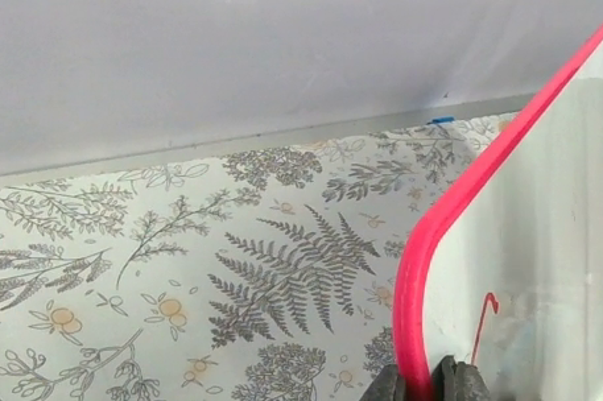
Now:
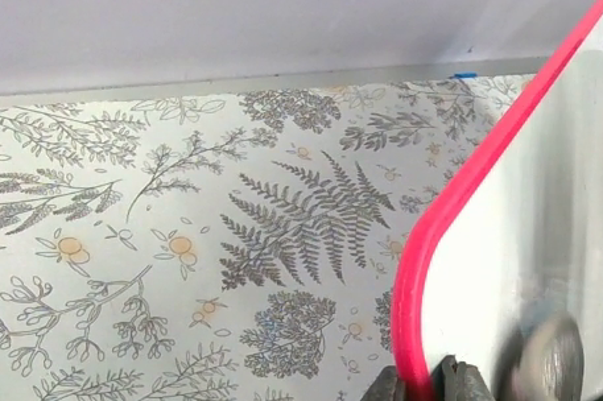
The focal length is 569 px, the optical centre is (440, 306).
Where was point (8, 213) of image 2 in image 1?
[2, 289]
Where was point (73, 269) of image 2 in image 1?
[66, 339]
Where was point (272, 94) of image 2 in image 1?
[254, 154]
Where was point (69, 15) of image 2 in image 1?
[55, 98]
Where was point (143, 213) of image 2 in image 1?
[132, 278]
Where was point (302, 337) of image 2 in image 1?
[294, 388]
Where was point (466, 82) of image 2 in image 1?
[444, 126]
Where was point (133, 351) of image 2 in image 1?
out of view
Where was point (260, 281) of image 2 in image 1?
[250, 336]
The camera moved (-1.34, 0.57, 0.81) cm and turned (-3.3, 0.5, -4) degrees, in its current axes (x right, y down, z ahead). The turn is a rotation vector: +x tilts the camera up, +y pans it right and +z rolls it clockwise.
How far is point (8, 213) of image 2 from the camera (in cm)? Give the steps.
Same point in image 1: (2, 289)
Lens distortion: too large to triangulate
Depth ≈ 30.2 cm
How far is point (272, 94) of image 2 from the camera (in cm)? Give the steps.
Same point in image 1: (254, 154)
Lens distortion: small
Corrected for the turn = (254, 154) rotated by (3.3, -0.5, 4) degrees = (258, 105)
Disparity in x = 258 − 272 = -14 px
Pixels from centre = 258 − 440 = -182 px
Depth = (focal length × move right − pixels from centre × move ahead) / disparity = (569 × (-1.34) − (-182) × 0.81) / (-14) = (-762.46 − (-147.42)) / (-14) = -615.04 / (-14) = 43.9 cm
